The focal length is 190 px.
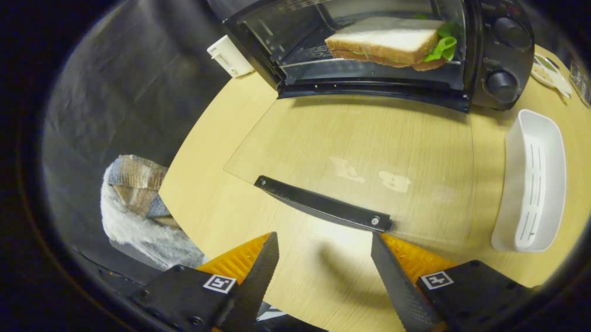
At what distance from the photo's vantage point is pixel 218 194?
1.013 ft

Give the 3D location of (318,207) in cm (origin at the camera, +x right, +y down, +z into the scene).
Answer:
(2.3, 5.0, 19.4)

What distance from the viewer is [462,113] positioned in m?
0.151

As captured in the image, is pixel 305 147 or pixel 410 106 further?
pixel 305 147

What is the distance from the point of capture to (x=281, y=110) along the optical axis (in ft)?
1.016

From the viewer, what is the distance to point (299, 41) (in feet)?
0.839

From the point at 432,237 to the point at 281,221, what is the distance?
0.167 metres

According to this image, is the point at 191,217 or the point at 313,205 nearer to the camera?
the point at 313,205

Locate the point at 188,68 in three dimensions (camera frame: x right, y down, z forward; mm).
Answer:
(-463, -443, 600)

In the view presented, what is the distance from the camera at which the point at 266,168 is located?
277 millimetres

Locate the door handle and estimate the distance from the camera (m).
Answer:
(323, 204), 0.193 m

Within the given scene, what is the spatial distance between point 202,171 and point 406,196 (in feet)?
1.209

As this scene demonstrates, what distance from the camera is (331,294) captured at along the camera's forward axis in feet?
0.492

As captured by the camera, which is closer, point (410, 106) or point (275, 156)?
point (410, 106)

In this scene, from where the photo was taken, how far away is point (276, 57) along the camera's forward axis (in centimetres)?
23.7

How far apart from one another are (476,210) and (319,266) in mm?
171

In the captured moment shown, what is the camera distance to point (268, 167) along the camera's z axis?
0.275m

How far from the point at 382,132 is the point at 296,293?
9.30 inches

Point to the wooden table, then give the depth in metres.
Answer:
[212,175], 0.344 metres
